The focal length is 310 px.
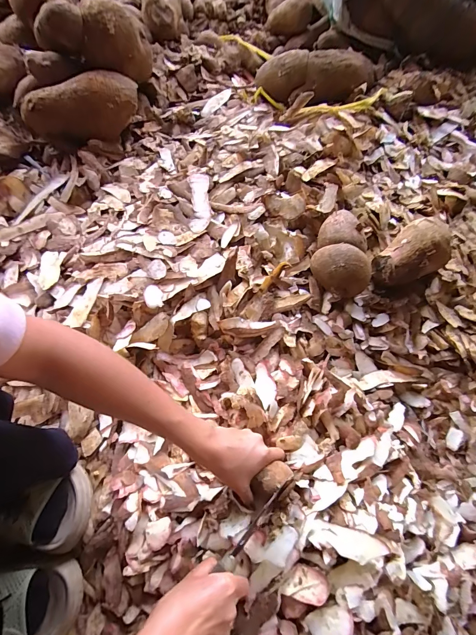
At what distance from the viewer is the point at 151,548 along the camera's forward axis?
38.2cm

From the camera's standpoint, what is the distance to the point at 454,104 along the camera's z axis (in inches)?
26.76

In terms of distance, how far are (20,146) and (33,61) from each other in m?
0.154

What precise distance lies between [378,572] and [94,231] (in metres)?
0.649

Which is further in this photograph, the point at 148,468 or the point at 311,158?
the point at 311,158

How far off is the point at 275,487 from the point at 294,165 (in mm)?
527

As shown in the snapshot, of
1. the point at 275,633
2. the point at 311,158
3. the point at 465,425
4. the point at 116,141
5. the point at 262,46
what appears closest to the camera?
the point at 275,633

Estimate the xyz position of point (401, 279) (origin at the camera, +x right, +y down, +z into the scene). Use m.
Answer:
(0.253, -0.059, 0.483)

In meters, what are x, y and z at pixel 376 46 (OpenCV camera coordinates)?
(0.337, -0.661, 0.760)

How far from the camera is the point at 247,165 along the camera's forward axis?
58.4 centimetres

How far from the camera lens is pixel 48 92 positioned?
564 millimetres

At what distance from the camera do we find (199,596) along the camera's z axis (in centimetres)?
30.5

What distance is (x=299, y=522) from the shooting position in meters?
0.388

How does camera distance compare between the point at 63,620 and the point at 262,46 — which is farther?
the point at 262,46

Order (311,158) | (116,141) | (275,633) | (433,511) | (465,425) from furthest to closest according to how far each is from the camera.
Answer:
(116,141) → (311,158) → (465,425) → (433,511) → (275,633)

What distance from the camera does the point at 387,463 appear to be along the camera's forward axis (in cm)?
40.9

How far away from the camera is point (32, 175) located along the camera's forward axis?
61.7 cm

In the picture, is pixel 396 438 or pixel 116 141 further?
pixel 116 141

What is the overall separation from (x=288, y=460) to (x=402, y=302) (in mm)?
295

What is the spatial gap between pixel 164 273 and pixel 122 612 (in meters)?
0.452

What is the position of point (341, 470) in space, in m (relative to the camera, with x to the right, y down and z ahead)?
(0.133, 0.196, 0.399)

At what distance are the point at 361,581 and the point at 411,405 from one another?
0.236m

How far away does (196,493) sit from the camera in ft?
1.366
